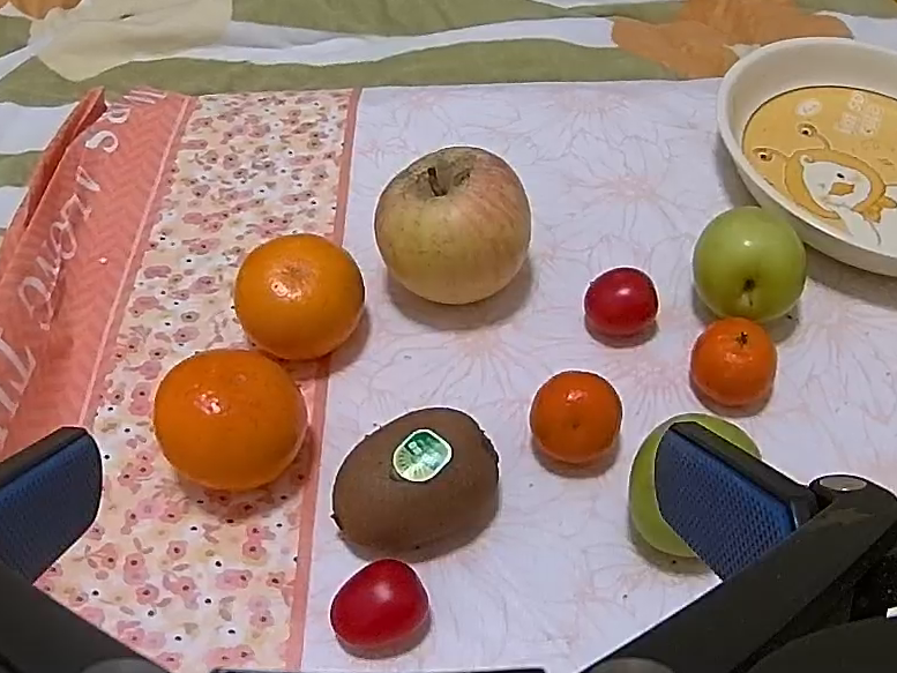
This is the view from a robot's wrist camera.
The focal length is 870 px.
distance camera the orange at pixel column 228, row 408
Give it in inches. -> 12.8 in
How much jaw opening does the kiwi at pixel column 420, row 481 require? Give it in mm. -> 64 mm
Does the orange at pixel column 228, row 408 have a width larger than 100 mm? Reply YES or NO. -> NO
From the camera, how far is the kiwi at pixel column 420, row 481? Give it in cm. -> 30.5 cm
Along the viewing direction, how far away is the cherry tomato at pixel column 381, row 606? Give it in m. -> 0.285 m
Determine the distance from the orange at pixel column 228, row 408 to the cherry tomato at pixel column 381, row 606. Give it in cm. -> 9.6 cm
